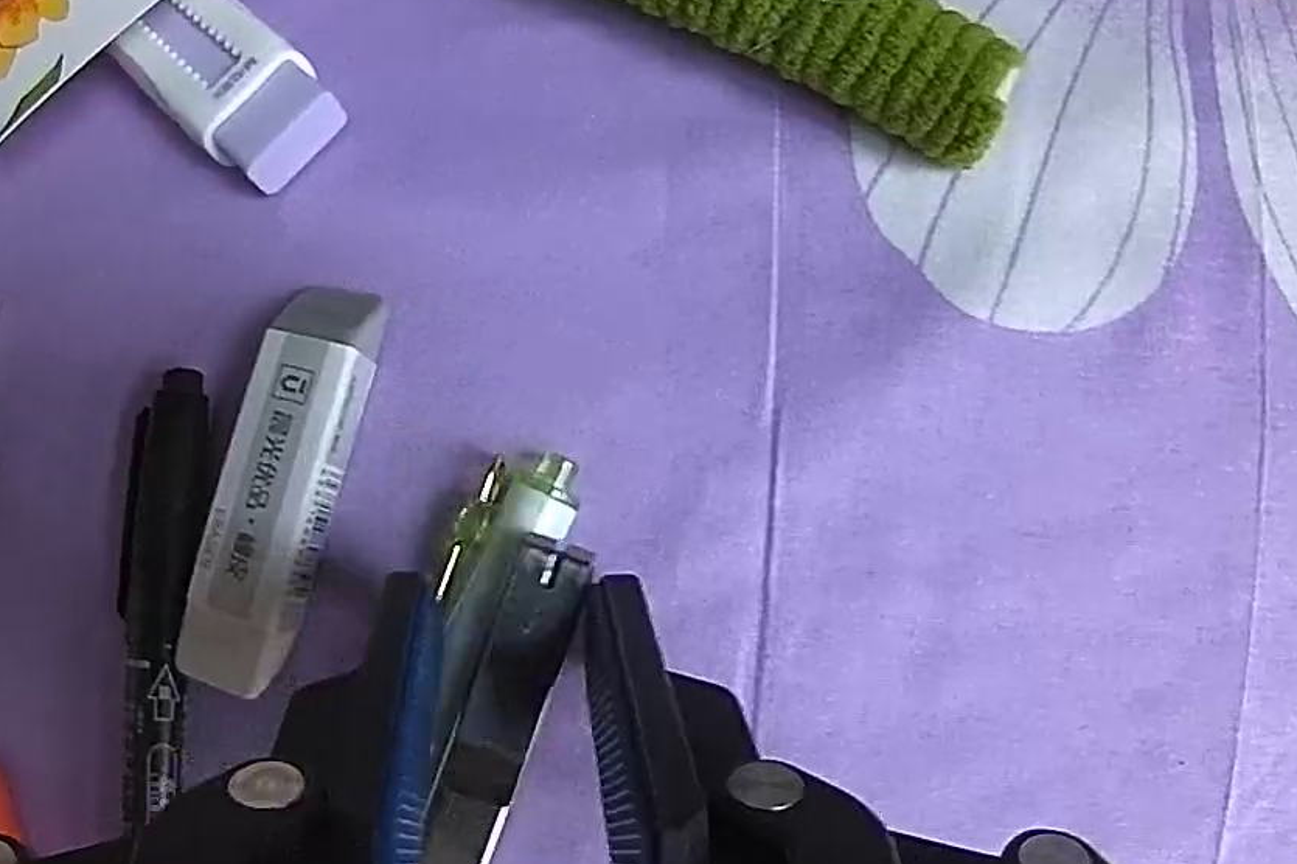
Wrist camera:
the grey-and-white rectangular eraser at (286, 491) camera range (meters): 0.139
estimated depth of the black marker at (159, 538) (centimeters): 14.4
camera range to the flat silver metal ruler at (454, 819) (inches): 4.6
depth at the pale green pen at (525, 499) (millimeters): 131
